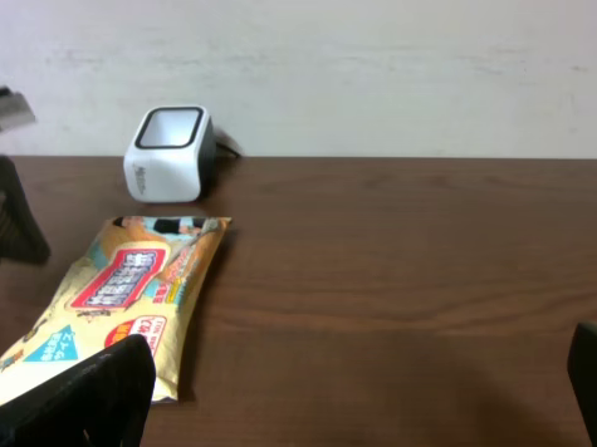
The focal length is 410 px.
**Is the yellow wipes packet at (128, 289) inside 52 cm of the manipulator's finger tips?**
Yes.

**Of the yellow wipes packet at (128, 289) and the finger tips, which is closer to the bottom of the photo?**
The finger tips.

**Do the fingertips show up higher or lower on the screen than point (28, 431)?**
Higher.

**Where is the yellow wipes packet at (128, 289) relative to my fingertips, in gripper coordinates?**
17.2 cm left / 10.5 cm down / 18.5 cm forward.

